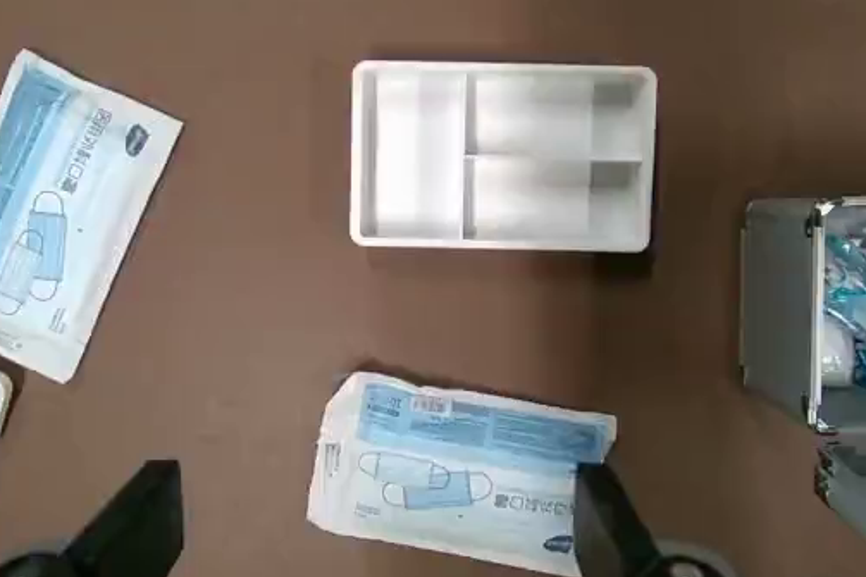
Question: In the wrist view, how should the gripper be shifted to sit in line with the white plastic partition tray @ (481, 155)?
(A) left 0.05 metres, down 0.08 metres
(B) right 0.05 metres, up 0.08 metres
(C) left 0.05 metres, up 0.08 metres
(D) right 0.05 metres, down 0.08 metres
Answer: (B)

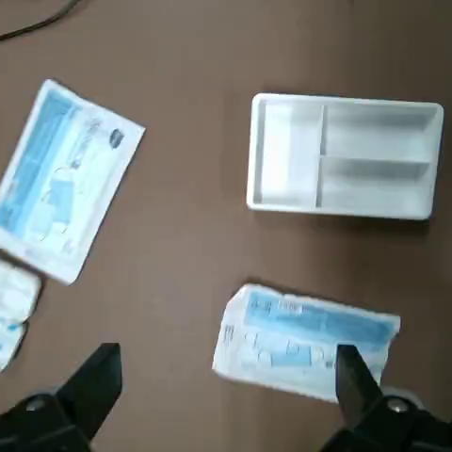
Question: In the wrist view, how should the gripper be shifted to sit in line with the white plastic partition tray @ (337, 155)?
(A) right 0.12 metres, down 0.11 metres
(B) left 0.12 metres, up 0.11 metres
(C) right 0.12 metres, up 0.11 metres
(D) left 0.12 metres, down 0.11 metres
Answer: (C)

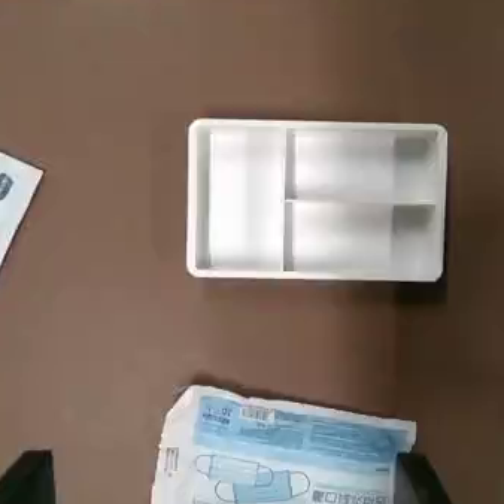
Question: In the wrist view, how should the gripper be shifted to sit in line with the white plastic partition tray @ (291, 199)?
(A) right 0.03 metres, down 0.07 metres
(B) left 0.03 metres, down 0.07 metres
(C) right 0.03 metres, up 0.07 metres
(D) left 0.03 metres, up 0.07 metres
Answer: (C)

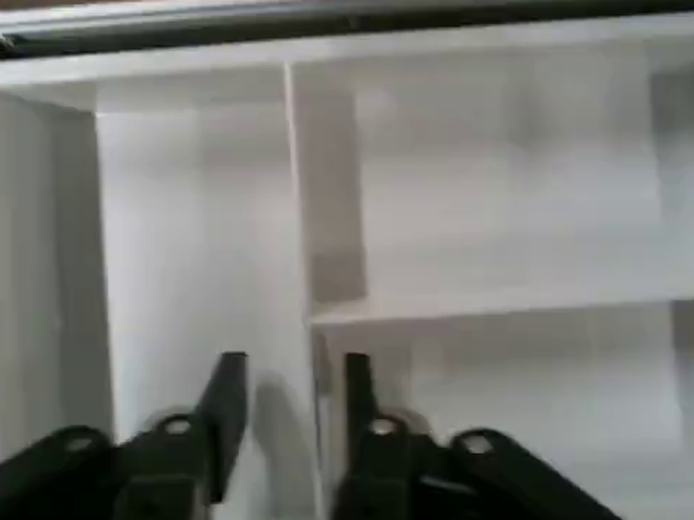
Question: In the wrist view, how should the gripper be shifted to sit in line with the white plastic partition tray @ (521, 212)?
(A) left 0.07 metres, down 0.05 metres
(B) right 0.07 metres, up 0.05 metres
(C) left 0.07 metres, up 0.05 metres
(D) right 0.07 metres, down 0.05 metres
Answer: (B)

